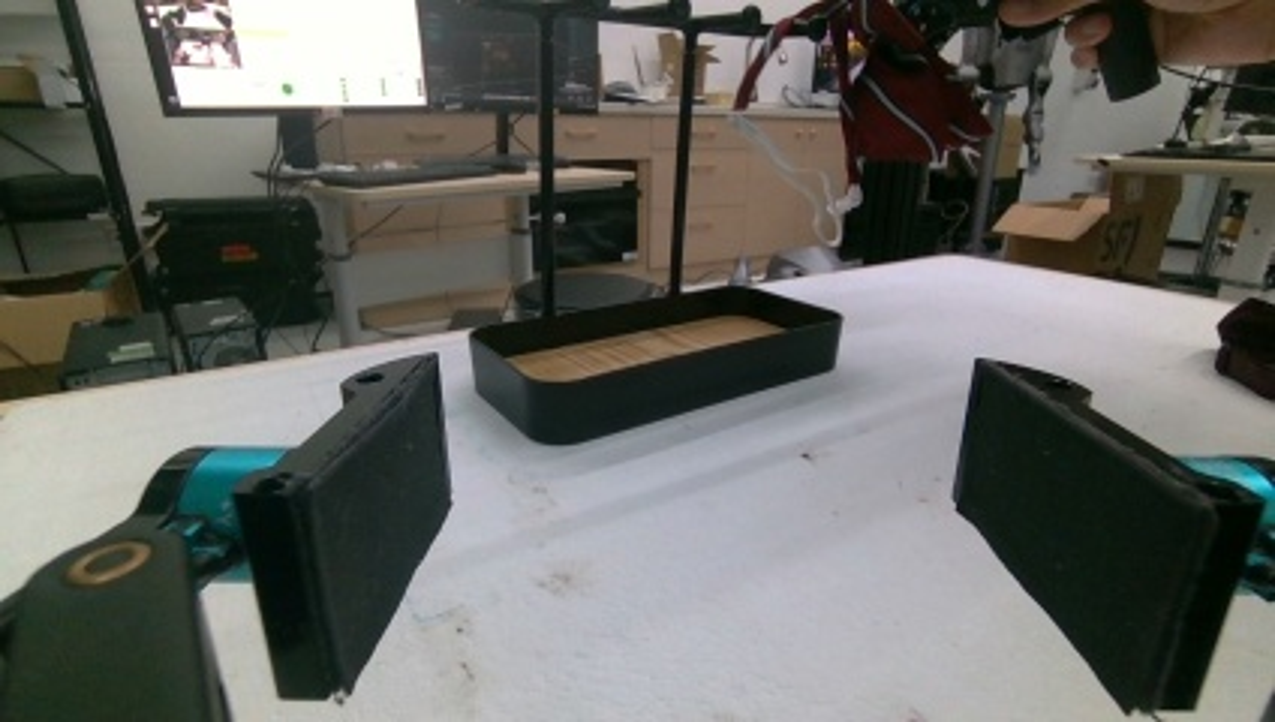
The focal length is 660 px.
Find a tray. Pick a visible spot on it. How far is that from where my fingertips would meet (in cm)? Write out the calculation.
Where the fingertips would meet: pixel (693, 404), depth ~ 11.4 cm
Tray: pixel (572, 353), depth ~ 37.3 cm
Ahead = object depth - fingertip depth = 37.3 - 11.4 = 25.9 cm
Right of the fingertips ~ -4.7 cm
Down from the fingertips ~ -1.2 cm
Distance = sqrt(ahead**2 + right**2 + down**2) = sqrt(25.9**2 + (-4.7)**2 + (-1.2)**2) = 26.4 cm
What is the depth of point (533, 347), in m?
0.370
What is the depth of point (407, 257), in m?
1.865
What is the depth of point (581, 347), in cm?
38.0
